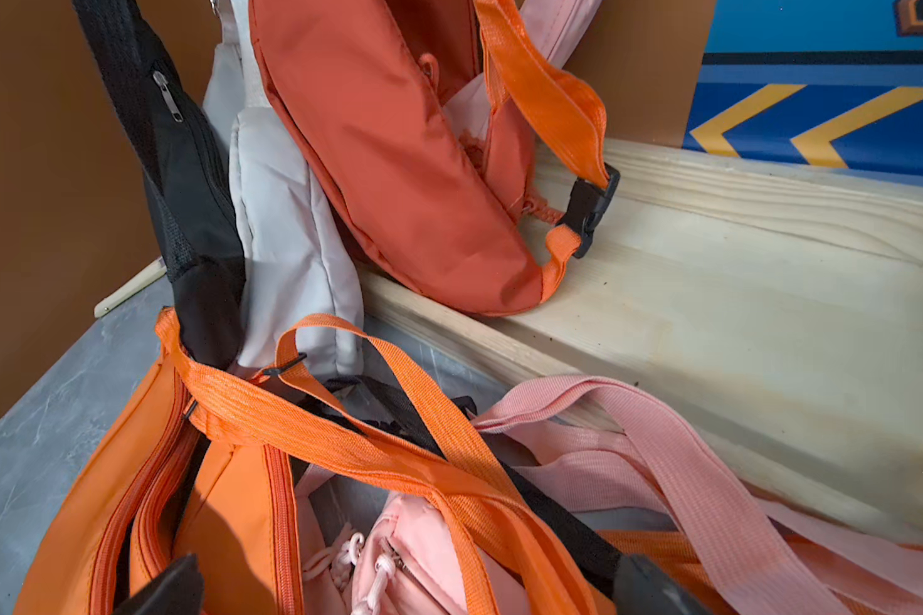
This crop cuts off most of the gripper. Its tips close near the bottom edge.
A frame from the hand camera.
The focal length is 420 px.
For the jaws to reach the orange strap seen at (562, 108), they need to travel 94 mm right, 91 mm up and 238 mm forward.
